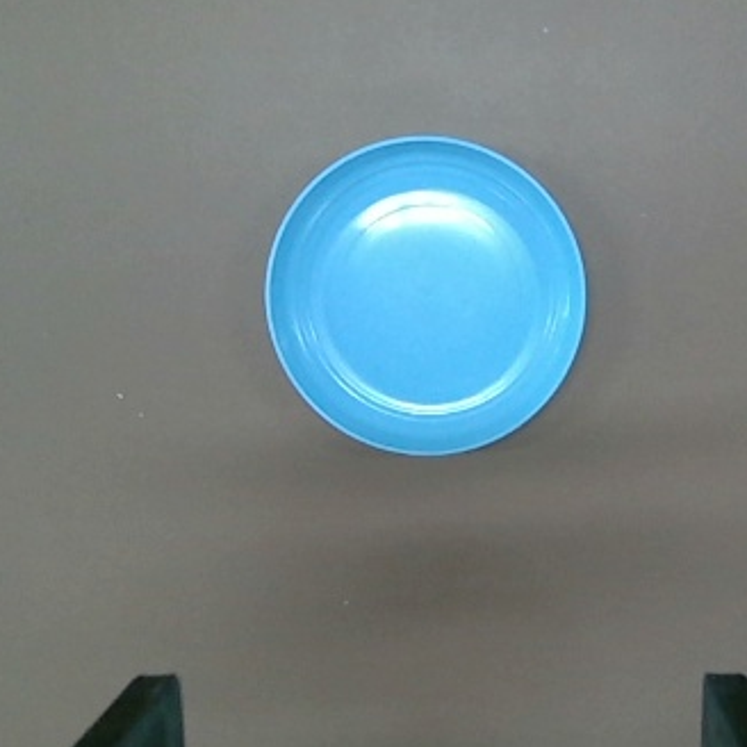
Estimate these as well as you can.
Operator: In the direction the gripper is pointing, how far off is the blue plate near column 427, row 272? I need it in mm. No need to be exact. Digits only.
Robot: 405
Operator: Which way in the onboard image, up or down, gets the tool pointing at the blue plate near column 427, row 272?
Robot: up
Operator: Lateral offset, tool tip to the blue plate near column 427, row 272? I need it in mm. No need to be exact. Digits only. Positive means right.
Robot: -37
